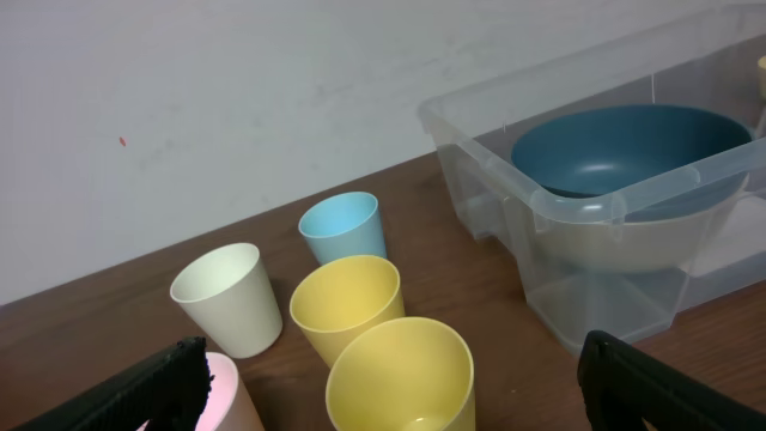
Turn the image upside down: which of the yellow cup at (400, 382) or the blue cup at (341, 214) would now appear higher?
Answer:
The yellow cup
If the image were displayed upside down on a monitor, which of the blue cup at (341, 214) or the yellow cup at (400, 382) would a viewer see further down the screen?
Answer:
The blue cup
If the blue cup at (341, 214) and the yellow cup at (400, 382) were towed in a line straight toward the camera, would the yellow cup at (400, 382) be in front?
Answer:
Yes
